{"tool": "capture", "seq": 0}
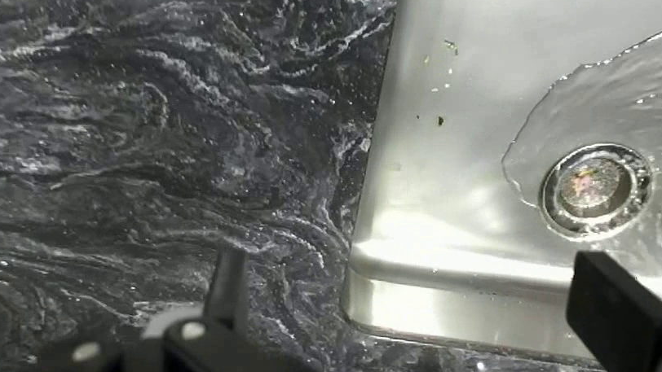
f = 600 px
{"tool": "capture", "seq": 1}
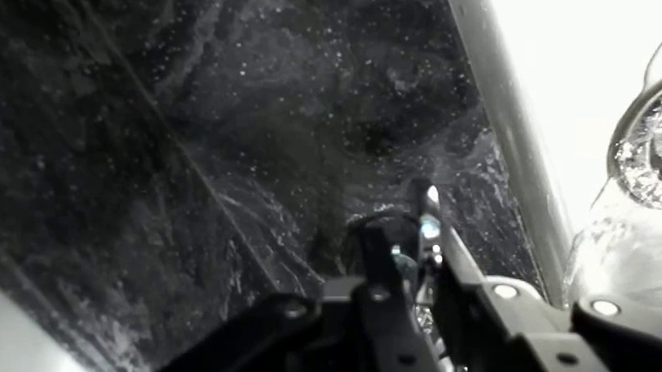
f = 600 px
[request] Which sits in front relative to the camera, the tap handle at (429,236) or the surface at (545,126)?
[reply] the tap handle at (429,236)
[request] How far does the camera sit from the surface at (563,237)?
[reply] 0.413 metres
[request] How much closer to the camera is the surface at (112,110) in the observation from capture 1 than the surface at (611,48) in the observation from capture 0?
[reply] 0.379 metres
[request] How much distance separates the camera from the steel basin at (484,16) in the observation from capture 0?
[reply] 0.574 metres
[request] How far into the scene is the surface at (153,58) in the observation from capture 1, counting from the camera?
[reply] 0.226 metres
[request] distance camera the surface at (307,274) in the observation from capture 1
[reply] 0.283 metres
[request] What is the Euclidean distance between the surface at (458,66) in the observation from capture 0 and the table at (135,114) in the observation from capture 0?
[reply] 0.313 metres
